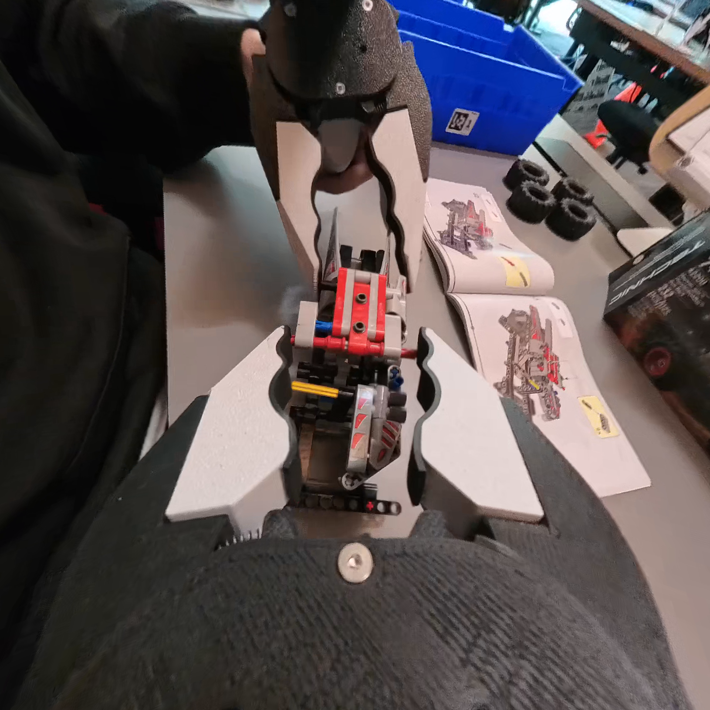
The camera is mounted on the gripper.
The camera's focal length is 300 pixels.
In camera coordinates, the surface at column 211, row 493 has a depth of 6 centimetres.
Relative to the surface at column 104, row 493, the surface at column 663, row 245 is further back by 14 centimetres.
The depth of the surface at column 176, row 170 is 29 centimetres.
Along the camera's viewing axis, the surface at column 462, row 62 is 36 centimetres out.
From the viewpoint of this photo, the surface at column 217, row 398 is 9 centimetres away.
From the surface at column 176, row 170 to the surface at column 663, row 245 it is 51 centimetres.
